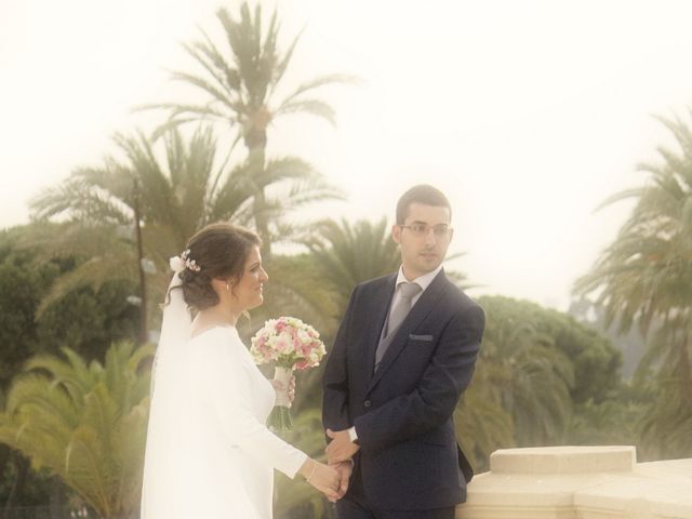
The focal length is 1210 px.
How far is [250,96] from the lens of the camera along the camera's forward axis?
95.8 feet

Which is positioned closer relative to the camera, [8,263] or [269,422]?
[269,422]

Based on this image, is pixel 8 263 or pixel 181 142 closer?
pixel 181 142

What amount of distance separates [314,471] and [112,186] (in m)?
18.1

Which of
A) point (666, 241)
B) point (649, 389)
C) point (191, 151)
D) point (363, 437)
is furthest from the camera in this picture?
point (649, 389)

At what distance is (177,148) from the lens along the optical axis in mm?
22359

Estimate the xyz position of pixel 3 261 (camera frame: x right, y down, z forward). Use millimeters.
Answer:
(-10835, 51, 38406)

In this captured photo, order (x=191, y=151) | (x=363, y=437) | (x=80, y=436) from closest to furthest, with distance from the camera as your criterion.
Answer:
(x=363, y=437), (x=80, y=436), (x=191, y=151)

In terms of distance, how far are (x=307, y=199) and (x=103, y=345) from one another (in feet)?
53.1

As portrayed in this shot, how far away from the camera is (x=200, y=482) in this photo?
178 inches

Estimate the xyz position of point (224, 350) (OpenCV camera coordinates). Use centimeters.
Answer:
(-45, 34, 445)

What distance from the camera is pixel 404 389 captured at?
439cm

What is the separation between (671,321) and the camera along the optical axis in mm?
28203

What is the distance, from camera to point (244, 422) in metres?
4.40

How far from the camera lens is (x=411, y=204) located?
4465 mm

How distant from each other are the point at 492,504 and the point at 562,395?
1292 inches

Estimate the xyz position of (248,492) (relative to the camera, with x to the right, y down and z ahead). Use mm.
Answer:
(-367, 873, 4547)

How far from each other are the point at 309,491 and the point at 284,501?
573mm

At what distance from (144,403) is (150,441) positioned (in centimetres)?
1396

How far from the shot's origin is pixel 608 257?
27.8m

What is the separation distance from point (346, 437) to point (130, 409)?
15022mm

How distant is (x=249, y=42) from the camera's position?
28.3m

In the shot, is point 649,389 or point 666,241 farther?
point 649,389
